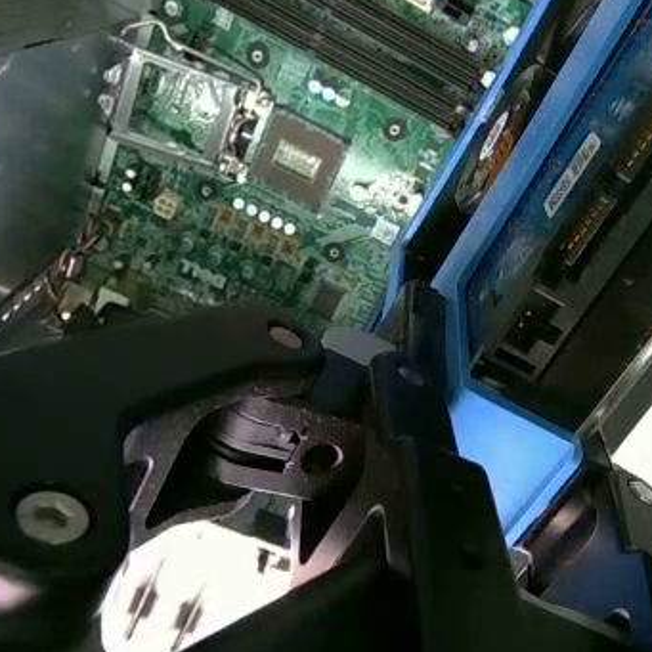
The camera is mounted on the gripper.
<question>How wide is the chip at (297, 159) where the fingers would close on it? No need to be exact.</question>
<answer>41 mm</answer>
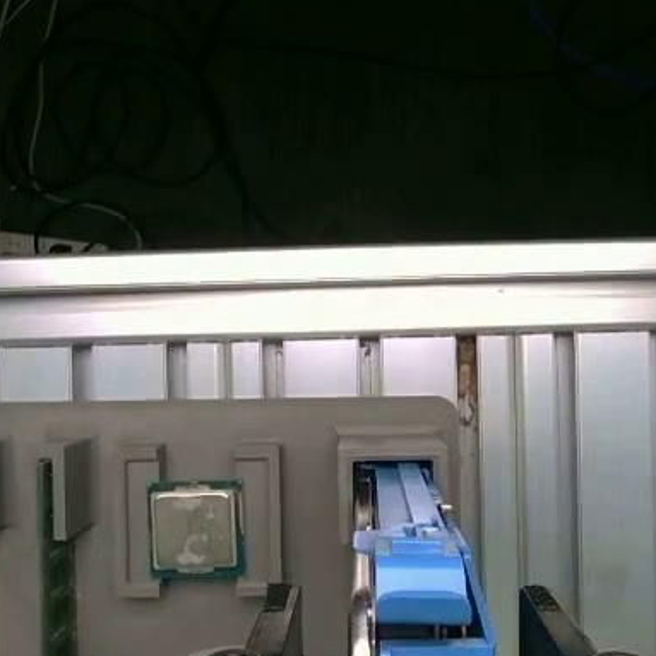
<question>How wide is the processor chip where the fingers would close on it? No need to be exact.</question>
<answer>34 mm</answer>
